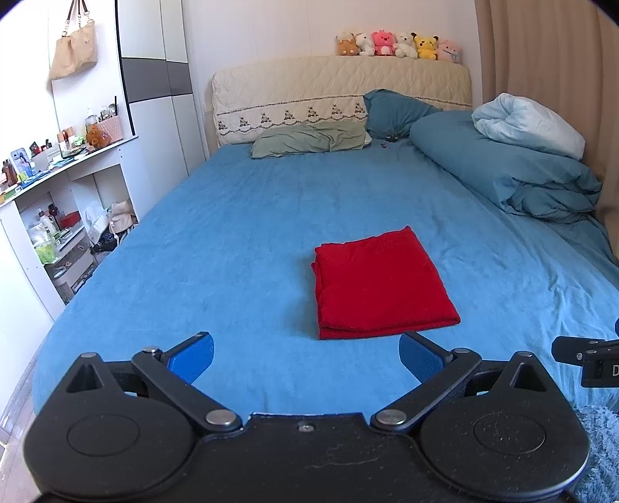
Tell me how far into the scene the red garment sits, measured from the camera. Give it in cm. 48.7 centimeters.
Out of the blue bed sheet near (231, 240) and the point at (254, 135), which one is the farther away? The point at (254, 135).
I want to know how far the point at (93, 188) is from the point at (183, 265). Give it in cm. 95.8 centimeters.
Locate a green pillow and estimate the distance from the camera (cm). (309, 139), 144.4 centimeters
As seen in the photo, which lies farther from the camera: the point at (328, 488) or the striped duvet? Not in view.
